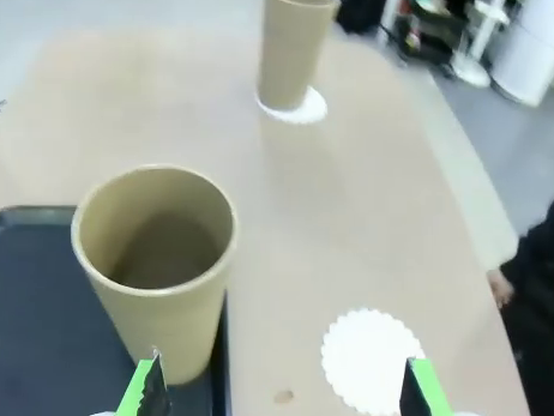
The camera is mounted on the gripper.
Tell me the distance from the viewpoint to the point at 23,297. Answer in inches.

13.2 in

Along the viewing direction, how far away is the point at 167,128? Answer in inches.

20.2 in

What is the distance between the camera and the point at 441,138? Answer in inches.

83.3 in

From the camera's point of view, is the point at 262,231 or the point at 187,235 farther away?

the point at 262,231

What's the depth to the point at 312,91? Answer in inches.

24.0 in

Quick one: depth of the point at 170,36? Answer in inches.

26.3 in

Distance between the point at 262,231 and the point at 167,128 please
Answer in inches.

7.4 in

